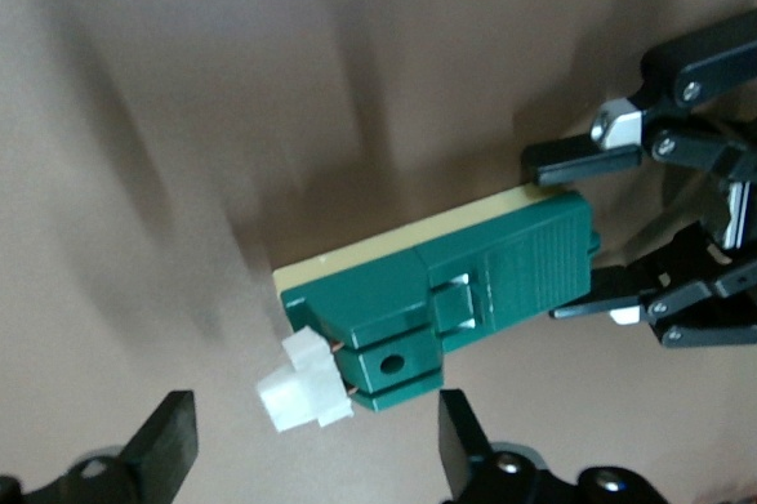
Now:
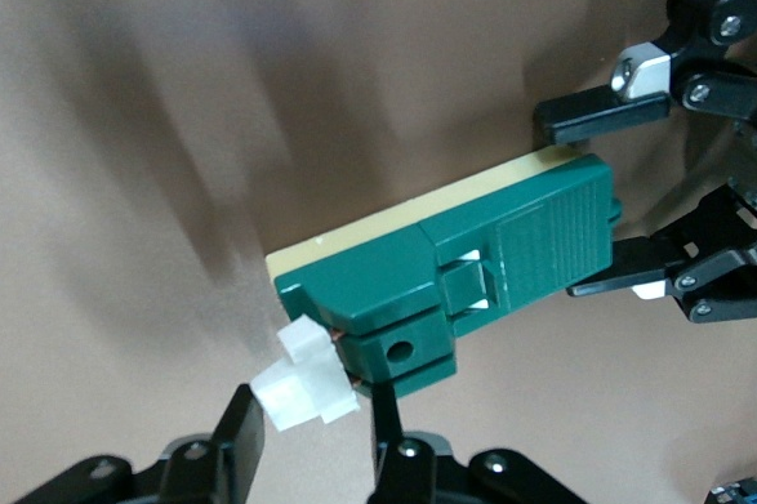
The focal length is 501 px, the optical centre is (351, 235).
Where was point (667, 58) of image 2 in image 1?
[639, 115]
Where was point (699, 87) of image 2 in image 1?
[666, 141]
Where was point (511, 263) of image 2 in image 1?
[497, 287]
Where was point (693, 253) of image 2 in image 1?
[665, 283]
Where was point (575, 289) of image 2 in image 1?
[557, 312]
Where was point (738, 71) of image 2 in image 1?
[702, 128]
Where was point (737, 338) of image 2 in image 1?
[712, 364]
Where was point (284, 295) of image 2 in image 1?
[289, 309]
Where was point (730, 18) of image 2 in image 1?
[692, 84]
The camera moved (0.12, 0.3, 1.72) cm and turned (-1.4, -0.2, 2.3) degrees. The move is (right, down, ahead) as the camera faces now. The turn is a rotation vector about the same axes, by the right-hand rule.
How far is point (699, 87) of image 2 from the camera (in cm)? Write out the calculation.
In image 1: (666, 141)
Lens distortion: small
Without the rotation = (666, 141) rotated by (1.4, 0.2, -2.3) degrees = (666, 115)
Shift in x = 666 − 699 = -33 px
Pixels from centre = 666 − 351 = 315 px
Depth = (focal length × move right − pixels from centre × move ahead) / shift = (501 × 0.12 − 315 × 1.72) / (-33) = (60.12 − 541.8) / (-33) = -481.68 / (-33) = 14.6 cm
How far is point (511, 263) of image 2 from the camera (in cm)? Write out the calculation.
In image 1: (497, 287)
Lens distortion: small
Without the rotation = (497, 287) rotated by (1.4, 0.2, -2.3) degrees = (500, 269)
Shift in x = 500 − 511 = -11 px
Pixels from centre = 500 − 351 = 149 px
Depth = (focal length × move right − pixels from centre × move ahead) / shift = (501 × 0.12 − 149 × 1.72) / (-11) = (60.12 − 256.28) / (-11) = -196.16 / (-11) = 17.8 cm
